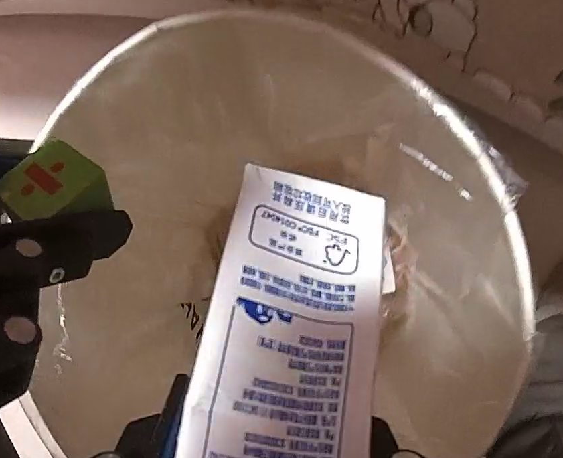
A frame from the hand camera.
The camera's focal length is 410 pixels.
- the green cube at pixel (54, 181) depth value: 113 millimetres
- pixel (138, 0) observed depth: 205 millimetres
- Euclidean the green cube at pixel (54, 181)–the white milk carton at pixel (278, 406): 94 millimetres
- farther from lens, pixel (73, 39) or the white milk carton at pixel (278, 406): pixel (73, 39)
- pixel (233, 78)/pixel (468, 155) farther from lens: pixel (233, 78)
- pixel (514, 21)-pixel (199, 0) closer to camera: pixel (514, 21)
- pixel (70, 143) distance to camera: 191 millimetres
